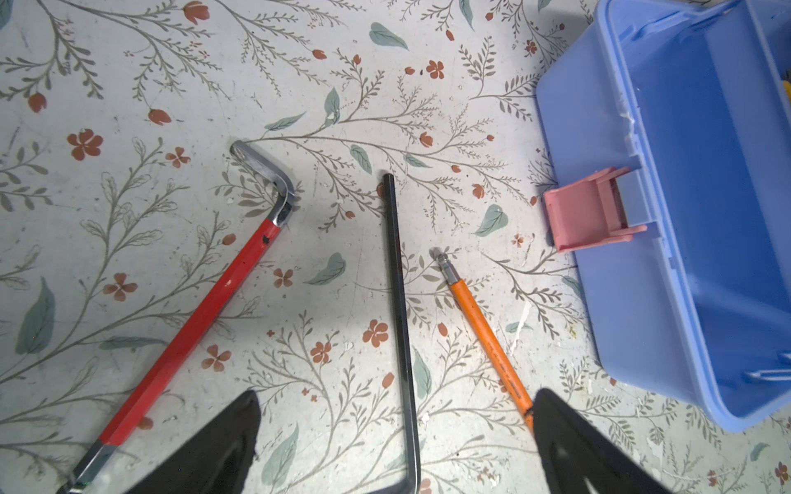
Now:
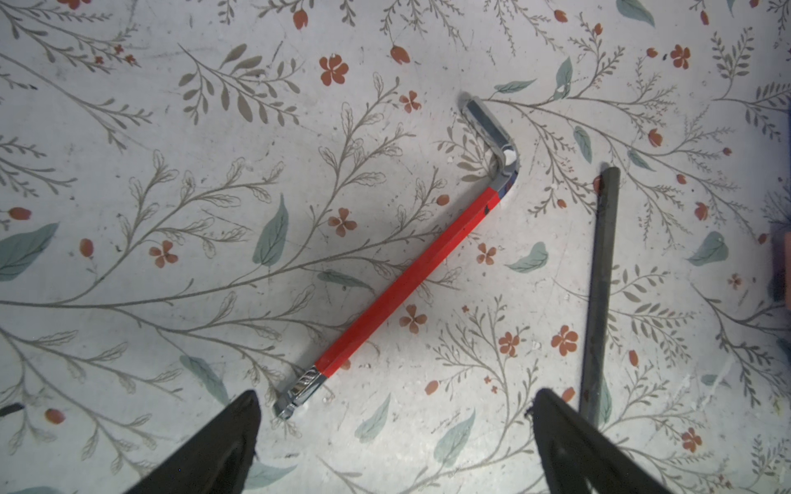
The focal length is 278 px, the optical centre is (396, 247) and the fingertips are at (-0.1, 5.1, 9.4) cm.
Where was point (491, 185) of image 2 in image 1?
[269, 216]
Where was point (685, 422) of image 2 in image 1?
[499, 370]
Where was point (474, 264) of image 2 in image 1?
[272, 290]
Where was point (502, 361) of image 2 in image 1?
[317, 370]
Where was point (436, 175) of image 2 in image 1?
[218, 218]
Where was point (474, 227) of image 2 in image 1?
[262, 257]
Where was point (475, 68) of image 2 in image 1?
[242, 114]
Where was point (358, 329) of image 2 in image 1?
[147, 386]
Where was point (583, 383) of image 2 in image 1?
[400, 365]
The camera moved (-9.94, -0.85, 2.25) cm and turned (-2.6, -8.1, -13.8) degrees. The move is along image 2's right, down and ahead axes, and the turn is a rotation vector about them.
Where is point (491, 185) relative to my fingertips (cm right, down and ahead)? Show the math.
Same point in image 1: (269, 216)
Lens distortion: small
Without the rotation = (269, 216) rotated by (2.6, 8.1, 13.8) degrees = (325, 181)
Disparity in x = 325 − 491 = -166 px
Pixels from centre = 325 − 396 = -71 px
Depth = (focal length × move right − pixels from centre × move ahead) ÷ disparity = (278 × (-9.94) − (-71) × 2.25) ÷ (-166) = (-2763.32 − (-159.75)) ÷ (-166) = -2603.57 ÷ (-166) = 15.7 cm
Right of the camera ≈ 5.4 cm
Down from the camera ≈ -3.3 cm
Offset = (right, down, depth) − fingertips = (5.4, -3.3, 15.7) − (-0.1, 5.1, 9.4) = (5.5, -8.4, 6.3) cm
Between the fingers? no
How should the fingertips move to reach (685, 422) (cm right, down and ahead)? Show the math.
Same point in image 1: (499, 370)
Lens distortion: small
Without the rotation = (499, 370) rotated by (2.6, 8.1, 13.8) degrees = (510, 388)
Disparity in x = 510 − 685 = -175 px
Pixels from centre = 510 − 396 = 114 px
Depth = (focal length × move right − pixels from centre × move ahead) ÷ disparity = (278 × (-9.94) − 114 × 2.25) ÷ (-175) = (-2763.32 − 256.5) ÷ (-175) = -3019.82 ÷ (-175) = 17.3 cm
Right of the camera ≈ 18.1 cm
Down from the camera ≈ 10.3 cm
Offset = (right, down, depth) − fingertips = (18.1, 10.3, 17.3) − (-0.1, 5.1, 9.4) = (18.2, 5.2, 7.9) cm
Between the fingers? no
